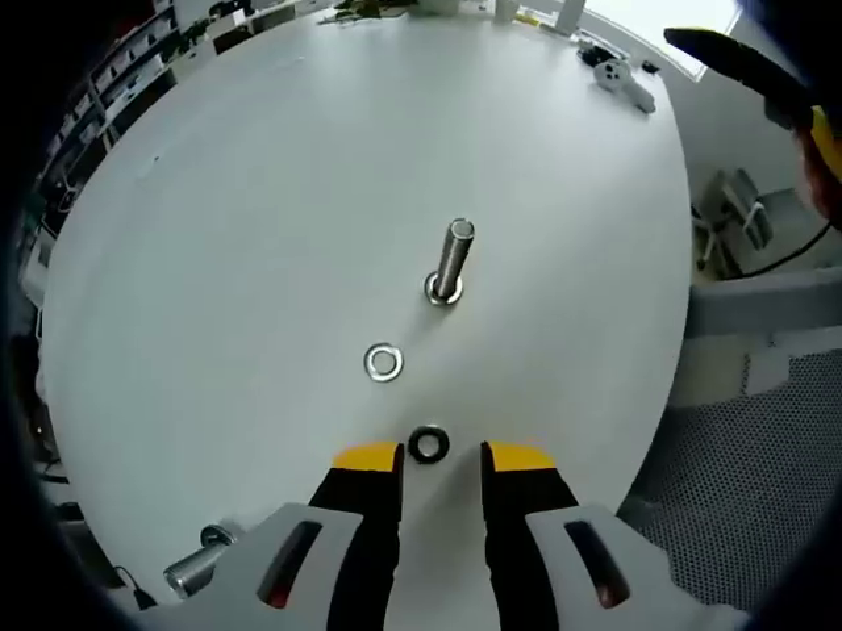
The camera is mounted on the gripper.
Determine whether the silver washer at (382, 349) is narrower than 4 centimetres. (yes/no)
yes
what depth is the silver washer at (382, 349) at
approx. 5.5 inches
